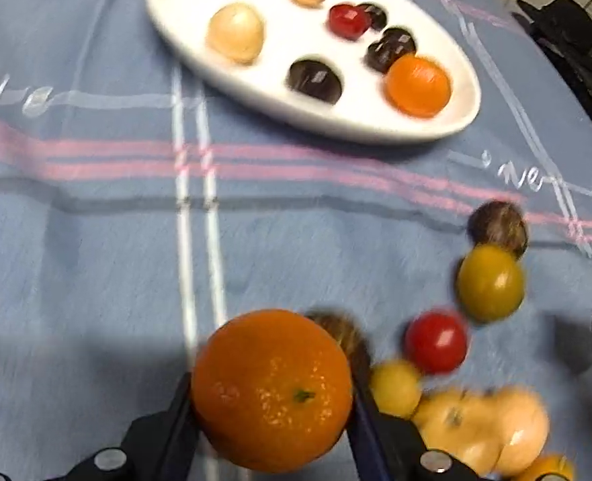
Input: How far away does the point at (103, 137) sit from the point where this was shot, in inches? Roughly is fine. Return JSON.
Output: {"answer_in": 8}
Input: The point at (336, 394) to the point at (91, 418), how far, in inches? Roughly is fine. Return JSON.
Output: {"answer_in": 4}
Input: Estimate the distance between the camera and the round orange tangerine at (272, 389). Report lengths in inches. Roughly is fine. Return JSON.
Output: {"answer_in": 4}
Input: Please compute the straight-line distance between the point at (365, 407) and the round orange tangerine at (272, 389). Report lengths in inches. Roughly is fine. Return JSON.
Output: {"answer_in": 1}
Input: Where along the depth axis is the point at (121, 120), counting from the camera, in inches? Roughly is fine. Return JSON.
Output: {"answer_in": 8}
